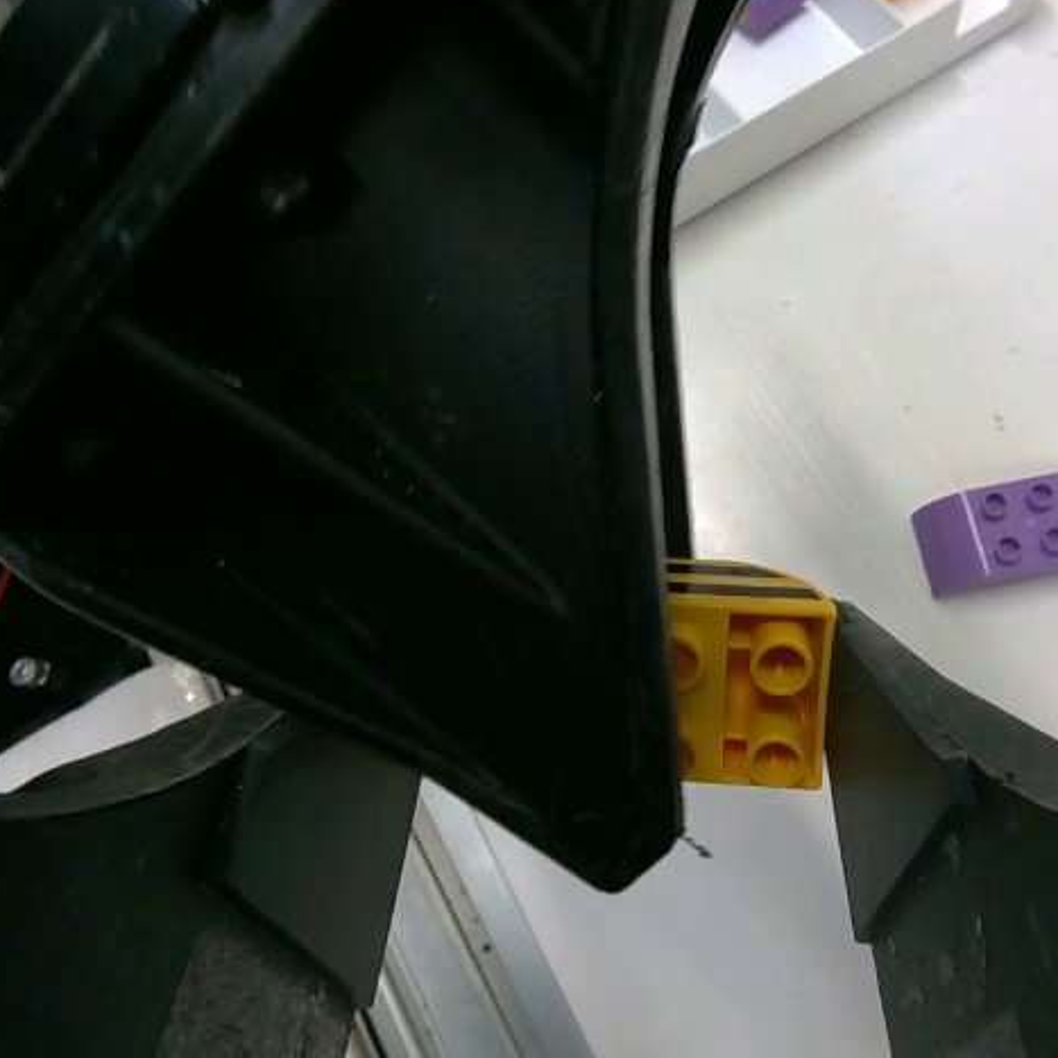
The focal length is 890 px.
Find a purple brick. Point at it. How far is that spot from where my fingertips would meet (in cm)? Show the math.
Where the fingertips would meet: at (626, 622), depth ≈ 14.9 cm
Purple brick: at (1031, 526), depth ≈ 30.1 cm
Ahead = object depth - fingertip depth = 30.1 - 14.9 = 15.2 cm
Right of the fingertips ≈ 13.2 cm
Down from the fingertips ≈ -1.3 cm
Straight-line distance = √(ahead² + right² + down²) = √(15.2² + 13.2² + (-1.3)²) = 20.2 cm
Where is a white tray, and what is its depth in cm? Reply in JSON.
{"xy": [880, 55], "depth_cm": 35.4}
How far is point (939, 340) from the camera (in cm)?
34.7
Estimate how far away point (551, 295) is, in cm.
8.0
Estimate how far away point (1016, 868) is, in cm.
6.4
